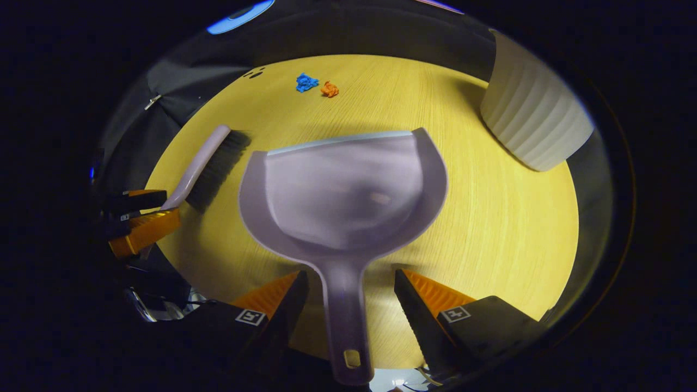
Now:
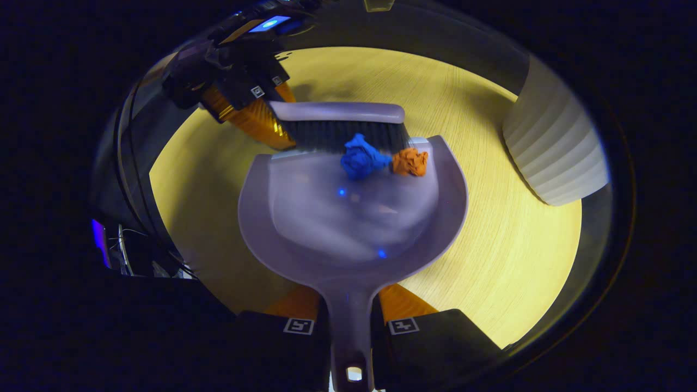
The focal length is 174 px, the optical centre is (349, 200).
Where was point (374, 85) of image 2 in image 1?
[357, 89]
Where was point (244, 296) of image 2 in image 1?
hidden
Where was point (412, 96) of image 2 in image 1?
[395, 96]
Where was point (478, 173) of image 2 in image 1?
[471, 155]
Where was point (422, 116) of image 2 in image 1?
[409, 112]
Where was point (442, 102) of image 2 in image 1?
[423, 98]
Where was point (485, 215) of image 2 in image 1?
[487, 189]
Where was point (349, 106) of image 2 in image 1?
moved
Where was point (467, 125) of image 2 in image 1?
[450, 115]
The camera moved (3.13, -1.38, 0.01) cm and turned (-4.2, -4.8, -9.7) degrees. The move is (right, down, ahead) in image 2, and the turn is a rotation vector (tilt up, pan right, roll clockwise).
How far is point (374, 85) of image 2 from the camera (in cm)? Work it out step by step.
In image 1: (357, 89)
Lens distortion: too large to triangulate
Estimated depth ≈ 22.5 cm
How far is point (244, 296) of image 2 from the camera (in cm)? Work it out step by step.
In image 1: hidden, so can't triangulate
Estimated depth ≈ 14.7 cm
